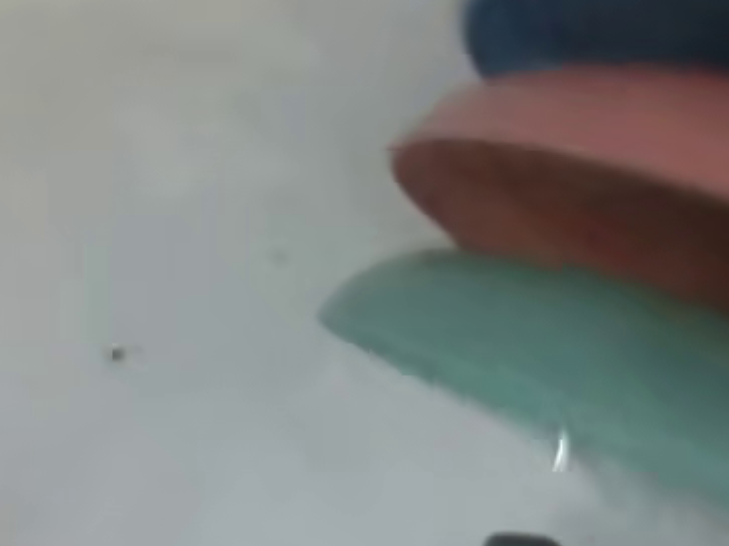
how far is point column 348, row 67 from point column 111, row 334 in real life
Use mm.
114
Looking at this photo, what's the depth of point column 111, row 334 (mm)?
393
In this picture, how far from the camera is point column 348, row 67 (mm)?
386
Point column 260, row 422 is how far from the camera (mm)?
381
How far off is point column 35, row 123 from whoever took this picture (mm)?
404
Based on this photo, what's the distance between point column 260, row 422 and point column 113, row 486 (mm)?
54
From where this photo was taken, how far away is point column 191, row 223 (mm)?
391
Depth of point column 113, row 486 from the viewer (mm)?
389
